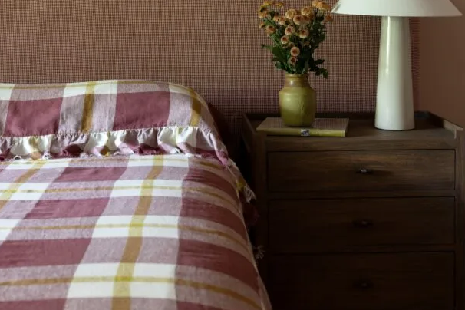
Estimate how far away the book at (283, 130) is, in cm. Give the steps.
Opposite edges: (257, 126), (347, 127)
Real span ~ 26.2 cm
Apparent span = sqrt((347 - 257)**2 + (127 - 126)**2) = 90 px
Focal length ~ 760 px
Distance from the camera = focal length * real span / apparent span = 760 * 26.2 / 90 = 221.2 cm
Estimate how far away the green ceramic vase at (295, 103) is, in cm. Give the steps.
Opposite edges: (297, 74), (297, 127)
Real span ~ 15.9 cm
Apparent span = 127 - 74 = 53 px
Distance from the camera = focal length * real span / apparent span = 760 * 15.9 / 53 = 228.0 cm
